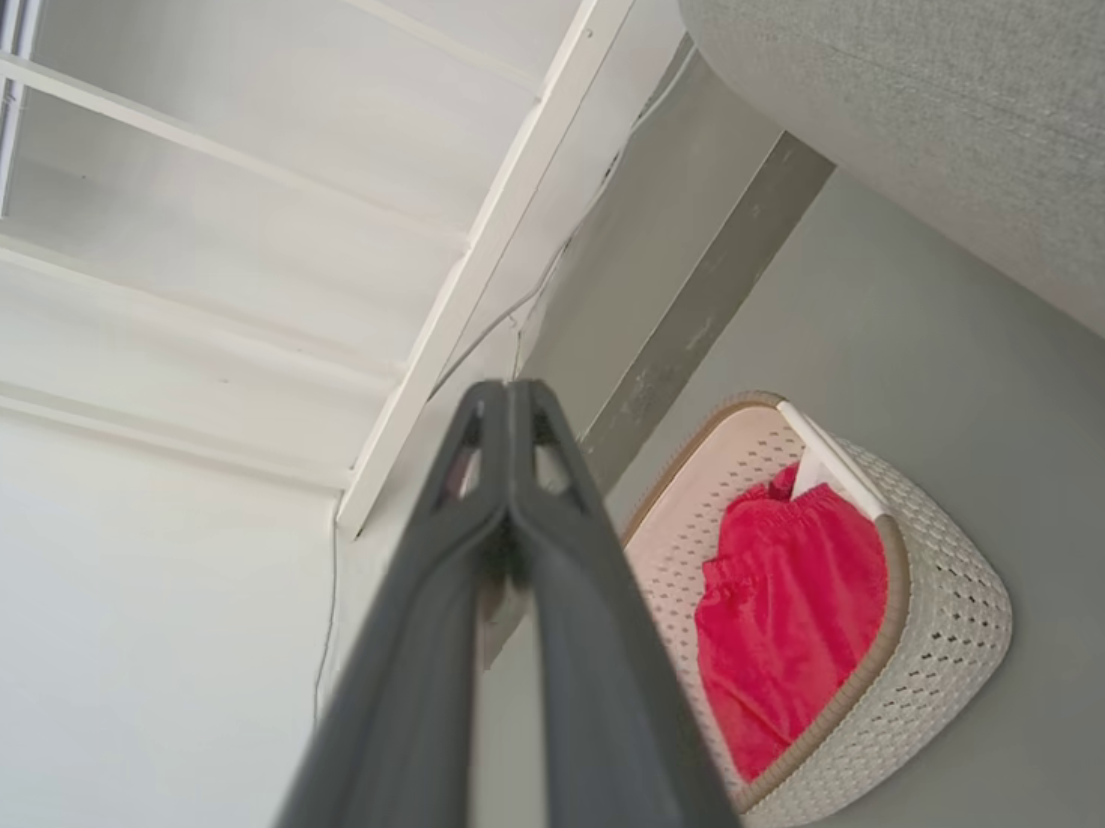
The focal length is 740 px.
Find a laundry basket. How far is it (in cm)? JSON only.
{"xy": [941, 640], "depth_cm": 38.9}
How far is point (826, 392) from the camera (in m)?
0.64
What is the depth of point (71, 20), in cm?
87.7
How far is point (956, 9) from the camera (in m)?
0.22
